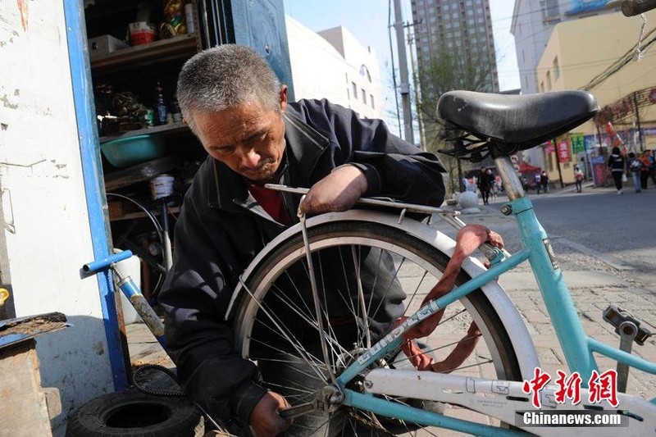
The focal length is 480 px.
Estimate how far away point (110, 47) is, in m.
4.109
